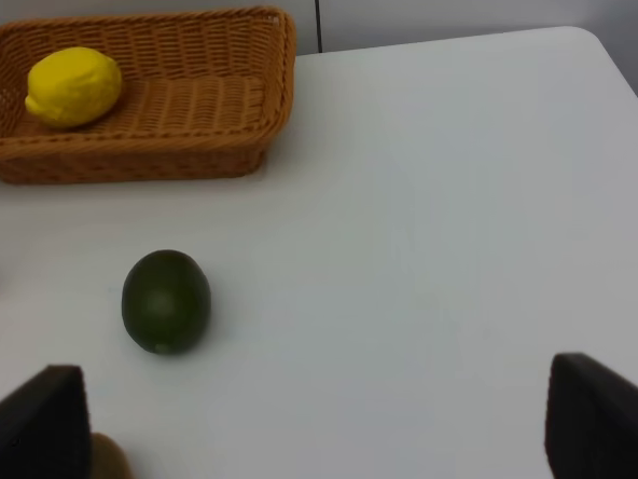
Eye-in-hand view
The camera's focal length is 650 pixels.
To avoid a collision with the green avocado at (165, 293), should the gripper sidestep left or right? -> right
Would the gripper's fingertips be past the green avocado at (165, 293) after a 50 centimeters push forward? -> yes
